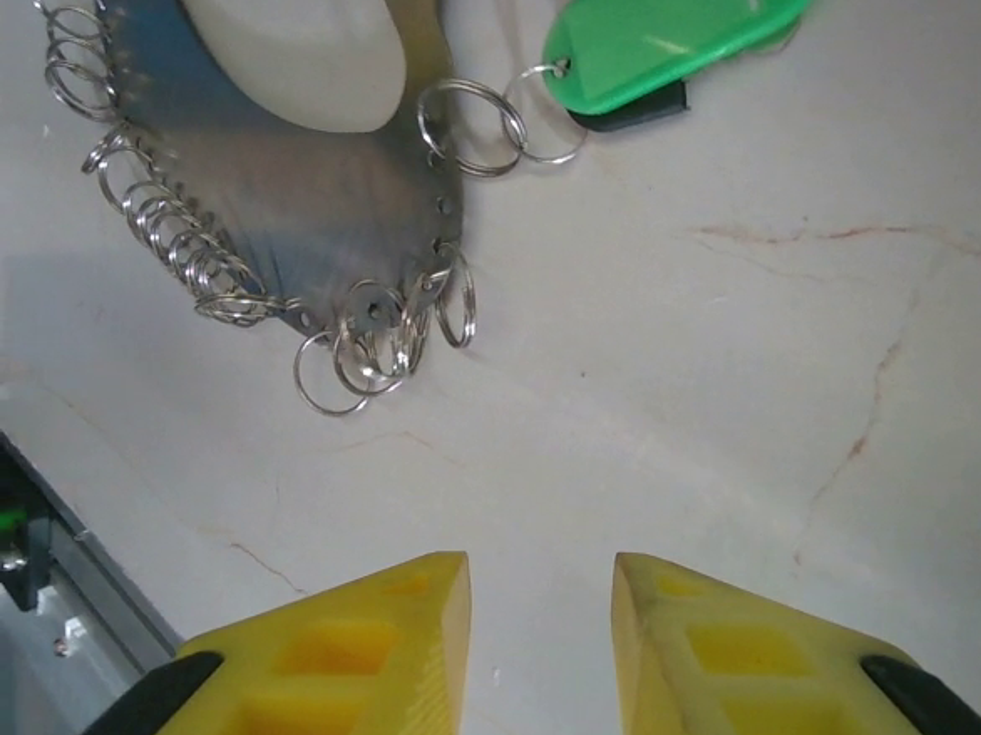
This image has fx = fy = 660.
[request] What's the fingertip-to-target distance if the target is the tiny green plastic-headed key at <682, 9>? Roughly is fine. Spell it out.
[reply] Nine centimetres
